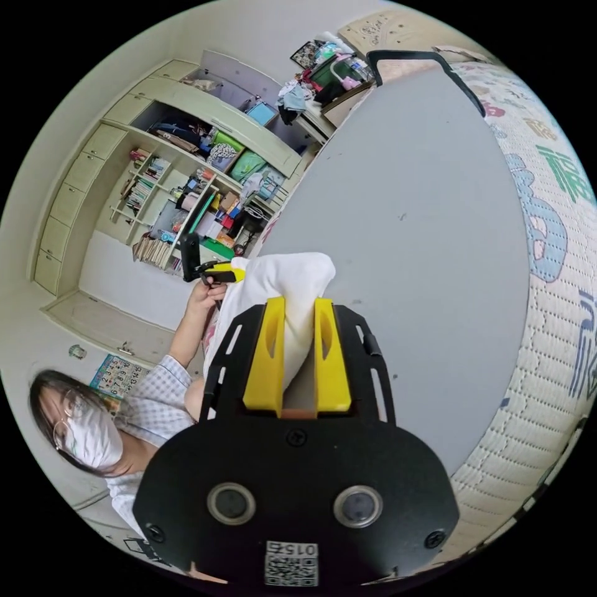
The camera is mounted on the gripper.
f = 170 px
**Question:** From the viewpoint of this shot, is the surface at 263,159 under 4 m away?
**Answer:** Yes

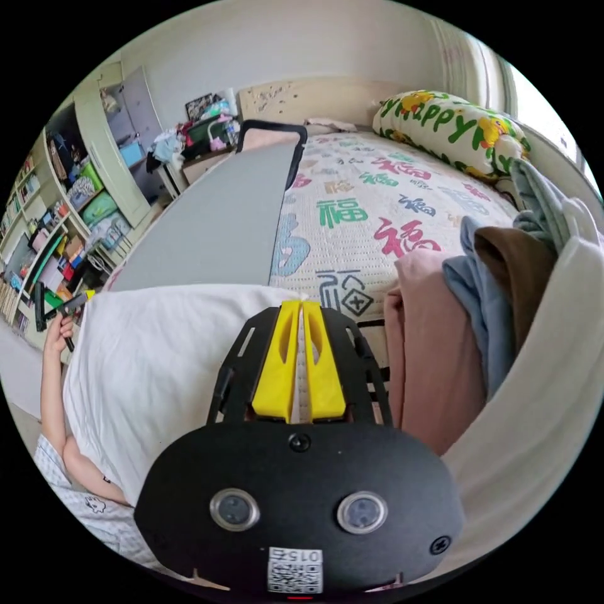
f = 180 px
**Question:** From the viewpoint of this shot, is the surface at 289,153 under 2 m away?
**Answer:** Yes

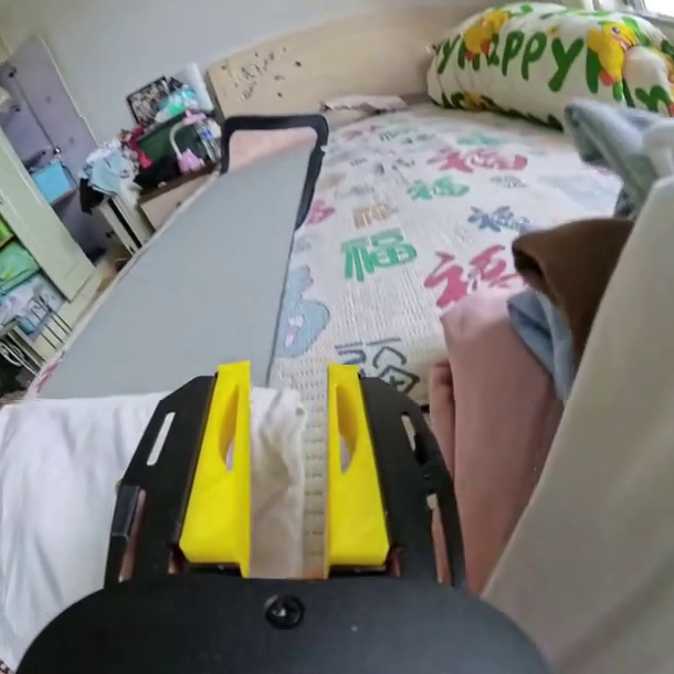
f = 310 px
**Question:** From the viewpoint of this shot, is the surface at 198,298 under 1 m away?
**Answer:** Yes

